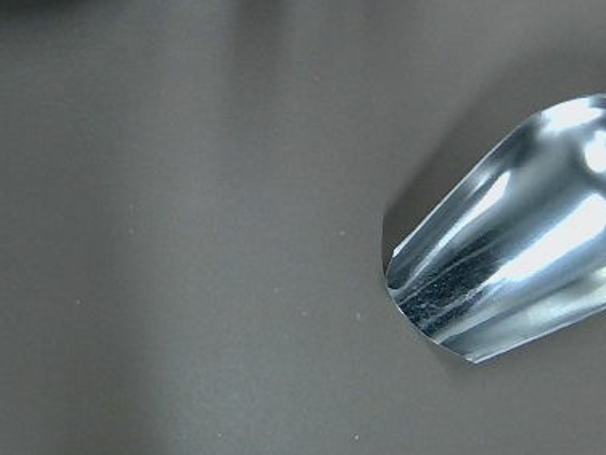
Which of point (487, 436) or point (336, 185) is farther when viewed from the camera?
point (487, 436)

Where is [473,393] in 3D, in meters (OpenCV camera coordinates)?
(0.087, 0.085, 0.395)

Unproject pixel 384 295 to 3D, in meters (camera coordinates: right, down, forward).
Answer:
(0.041, 0.034, 0.383)

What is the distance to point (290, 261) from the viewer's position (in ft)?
1.23

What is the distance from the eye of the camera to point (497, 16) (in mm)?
372

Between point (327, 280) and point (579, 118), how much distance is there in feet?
0.46

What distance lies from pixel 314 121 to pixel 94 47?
0.372ft

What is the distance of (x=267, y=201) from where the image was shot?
370 mm

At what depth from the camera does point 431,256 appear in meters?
0.37

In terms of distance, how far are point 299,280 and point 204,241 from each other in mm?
52

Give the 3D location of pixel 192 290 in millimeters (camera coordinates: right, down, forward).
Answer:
(-56, 31, 371)

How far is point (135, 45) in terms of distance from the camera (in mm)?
354

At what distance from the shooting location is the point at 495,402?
0.40m

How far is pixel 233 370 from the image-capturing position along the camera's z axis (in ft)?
1.24

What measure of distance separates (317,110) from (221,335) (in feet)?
0.40

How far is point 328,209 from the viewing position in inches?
14.75

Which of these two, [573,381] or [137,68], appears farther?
[573,381]

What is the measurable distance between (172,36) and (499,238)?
0.608ft

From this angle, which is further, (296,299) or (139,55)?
(296,299)

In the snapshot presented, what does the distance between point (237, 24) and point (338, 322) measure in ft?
0.52

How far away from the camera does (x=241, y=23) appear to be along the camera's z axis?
0.36 meters
